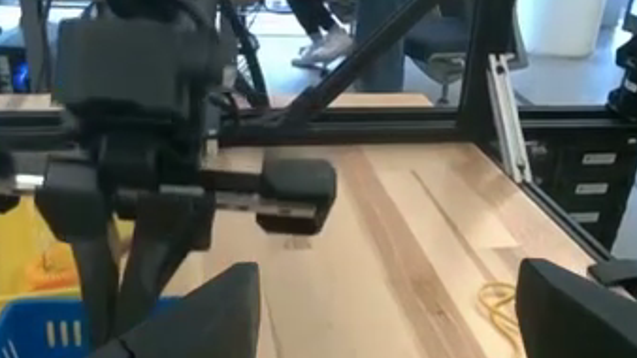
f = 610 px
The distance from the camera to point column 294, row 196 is 0.274 metres.
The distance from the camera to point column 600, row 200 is 0.781 metres.
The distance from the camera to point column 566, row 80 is 3.871 metres.
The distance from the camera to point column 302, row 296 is 0.440 metres.
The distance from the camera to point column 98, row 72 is 0.227 metres.
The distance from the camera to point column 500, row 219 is 0.558 metres.
